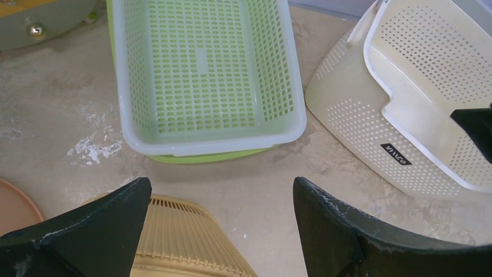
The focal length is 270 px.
Operator check: the white basket seen at column 209, row 81 left or right of TCP? Answer: left
distance camera the white basket seen at column 209, row 81
(in meters) Round it. Answer: 0.49
